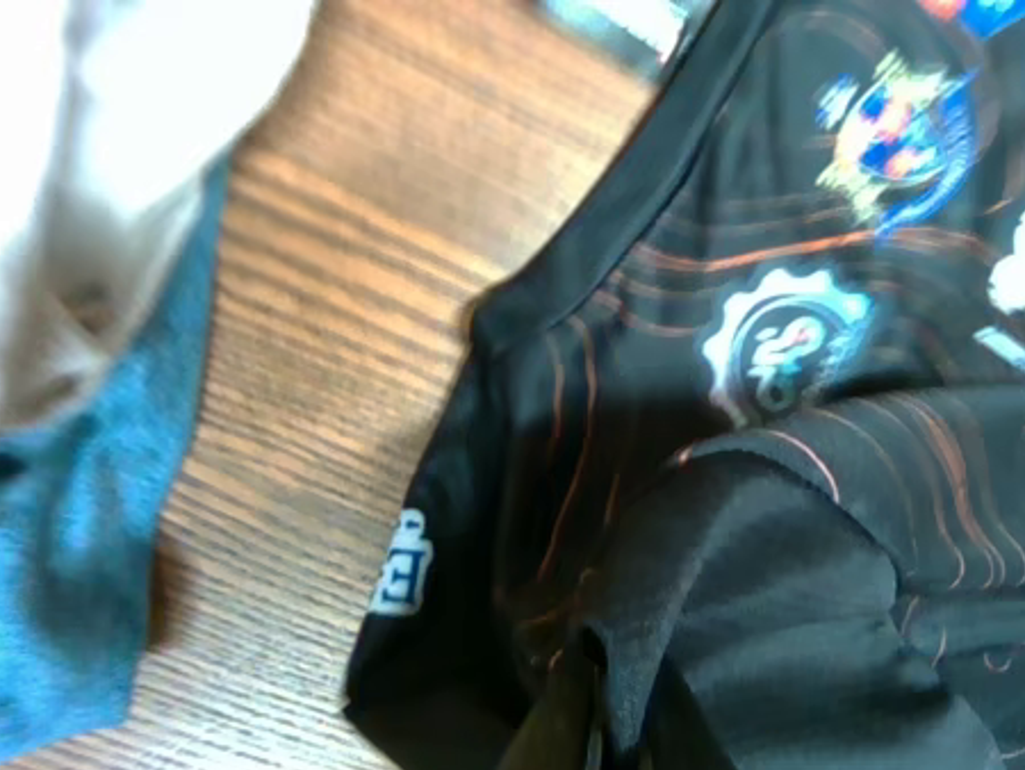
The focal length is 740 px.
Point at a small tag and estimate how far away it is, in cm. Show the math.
Location: (408, 554)
Endpoints: (391, 617), (424, 517)
Apparent size = √((424 − 391)² + (617 − 517)²) = 105 px
Actual size ≈ 2.5 cm
Distance from the camera = focal length × actual size ÷ apparent size = 740 × 2.5 ÷ 105 = 17.6 cm
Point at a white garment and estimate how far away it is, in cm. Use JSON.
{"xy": [76, 101], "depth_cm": 11.2}
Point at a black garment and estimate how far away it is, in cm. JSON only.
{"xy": [955, 593], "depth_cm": 20.6}
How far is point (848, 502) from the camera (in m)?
0.194
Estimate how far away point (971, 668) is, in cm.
21.2
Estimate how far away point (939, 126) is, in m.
0.204
